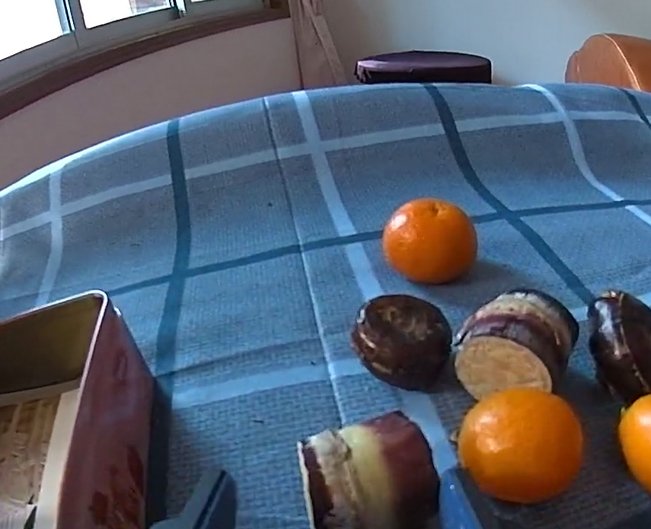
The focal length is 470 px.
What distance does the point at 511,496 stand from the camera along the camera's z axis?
117 millimetres

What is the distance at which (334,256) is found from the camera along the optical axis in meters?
0.265

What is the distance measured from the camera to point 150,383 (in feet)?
0.624

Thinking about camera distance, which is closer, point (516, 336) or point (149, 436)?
point (516, 336)

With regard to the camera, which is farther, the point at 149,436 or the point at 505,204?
the point at 505,204

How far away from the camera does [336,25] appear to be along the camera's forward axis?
234.3 centimetres

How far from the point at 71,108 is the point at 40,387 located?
3.900ft

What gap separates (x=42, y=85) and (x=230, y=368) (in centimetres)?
120.6

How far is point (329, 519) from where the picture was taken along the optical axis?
0.339 ft

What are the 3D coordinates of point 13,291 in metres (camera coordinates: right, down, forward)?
(-0.230, 0.008, 0.289)

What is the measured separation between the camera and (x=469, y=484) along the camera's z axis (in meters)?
0.091

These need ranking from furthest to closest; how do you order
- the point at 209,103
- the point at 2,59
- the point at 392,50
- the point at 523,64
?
the point at 392,50
the point at 523,64
the point at 209,103
the point at 2,59

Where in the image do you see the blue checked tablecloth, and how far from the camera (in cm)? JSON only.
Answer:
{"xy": [274, 184], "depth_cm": 33.3}

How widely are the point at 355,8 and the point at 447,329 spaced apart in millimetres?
2543

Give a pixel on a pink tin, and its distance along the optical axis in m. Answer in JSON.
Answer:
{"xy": [106, 450], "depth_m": 0.131}

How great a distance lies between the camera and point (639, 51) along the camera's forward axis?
3.472ft

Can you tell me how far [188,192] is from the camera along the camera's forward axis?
331mm

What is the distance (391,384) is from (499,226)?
0.150 m

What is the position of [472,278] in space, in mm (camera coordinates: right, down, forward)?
(75, 6, 233)
